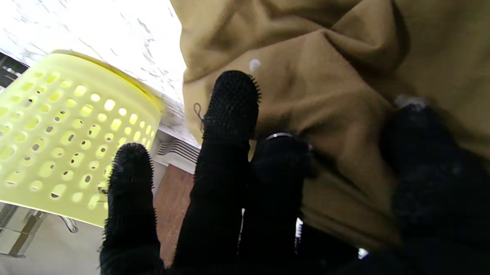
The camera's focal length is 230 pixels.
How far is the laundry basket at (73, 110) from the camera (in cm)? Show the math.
Physical span ≈ 17.7 cm
Edge pixels: (50, 212), (88, 57)
Span in pixels = √((88 - 50)² + (212 - 57)²) = 160 px
Depth = focal length × physical span / span in pixels = 230 × 17.7 / 160 = 25.4 cm
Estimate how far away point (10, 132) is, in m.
0.227
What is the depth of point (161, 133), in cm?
49.8
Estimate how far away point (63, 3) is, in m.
0.203
